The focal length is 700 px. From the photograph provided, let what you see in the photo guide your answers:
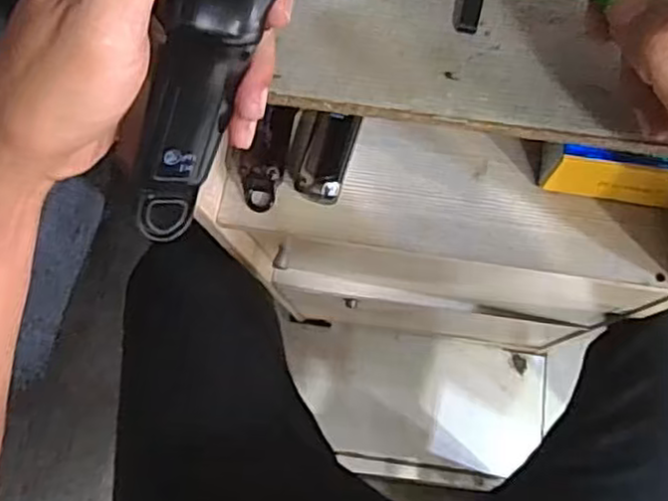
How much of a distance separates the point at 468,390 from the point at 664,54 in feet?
3.338

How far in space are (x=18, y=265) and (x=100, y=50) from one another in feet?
0.404

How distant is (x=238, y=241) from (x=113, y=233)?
258 millimetres

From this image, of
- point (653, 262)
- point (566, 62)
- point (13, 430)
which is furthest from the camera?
point (13, 430)

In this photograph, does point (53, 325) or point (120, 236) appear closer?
point (53, 325)

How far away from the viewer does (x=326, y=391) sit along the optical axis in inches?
46.70

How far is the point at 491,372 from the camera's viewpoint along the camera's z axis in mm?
1165

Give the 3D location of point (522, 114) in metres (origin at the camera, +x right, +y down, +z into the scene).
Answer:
(0.081, -0.058, 0.290)

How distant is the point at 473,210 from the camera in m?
0.564

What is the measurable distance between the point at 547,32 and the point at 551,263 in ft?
0.968

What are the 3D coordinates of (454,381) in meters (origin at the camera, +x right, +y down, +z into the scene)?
(0.198, 0.207, 1.168)

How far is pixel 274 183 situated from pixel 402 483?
52.7cm

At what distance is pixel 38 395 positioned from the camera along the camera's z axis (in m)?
0.796

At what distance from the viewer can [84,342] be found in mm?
877

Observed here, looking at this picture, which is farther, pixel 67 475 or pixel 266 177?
pixel 67 475

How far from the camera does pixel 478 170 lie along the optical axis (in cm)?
57.0

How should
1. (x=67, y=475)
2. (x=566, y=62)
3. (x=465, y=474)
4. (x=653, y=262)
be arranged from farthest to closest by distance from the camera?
(x=465, y=474)
(x=67, y=475)
(x=653, y=262)
(x=566, y=62)

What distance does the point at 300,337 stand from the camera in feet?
3.889

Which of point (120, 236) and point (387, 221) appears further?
point (120, 236)

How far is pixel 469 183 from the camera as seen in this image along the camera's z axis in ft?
1.862

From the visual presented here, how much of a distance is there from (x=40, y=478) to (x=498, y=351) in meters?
0.685

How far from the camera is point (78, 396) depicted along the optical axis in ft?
2.909

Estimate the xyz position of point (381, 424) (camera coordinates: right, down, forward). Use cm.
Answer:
(7.9, 27.2, 116.3)
